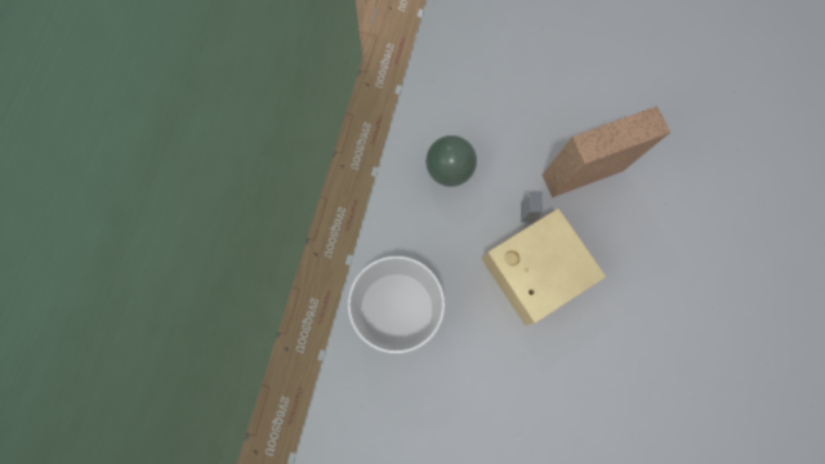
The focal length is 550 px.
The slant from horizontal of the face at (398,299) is 0 deg.
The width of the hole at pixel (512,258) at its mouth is 0.8 inches.
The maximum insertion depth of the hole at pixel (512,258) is 0.6 inches.
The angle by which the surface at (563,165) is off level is 90 deg.
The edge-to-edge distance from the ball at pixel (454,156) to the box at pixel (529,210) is 2.9 inches.
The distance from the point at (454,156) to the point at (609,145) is 7.1 inches.
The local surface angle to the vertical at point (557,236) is 90 deg.
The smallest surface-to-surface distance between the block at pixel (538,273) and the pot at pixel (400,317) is 3.0 inches.
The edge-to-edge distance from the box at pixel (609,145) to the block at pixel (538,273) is 1.2 inches.
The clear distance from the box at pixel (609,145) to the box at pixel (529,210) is 1.1 inches.
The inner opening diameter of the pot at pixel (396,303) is 4.1 inches.
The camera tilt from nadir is 13 deg.
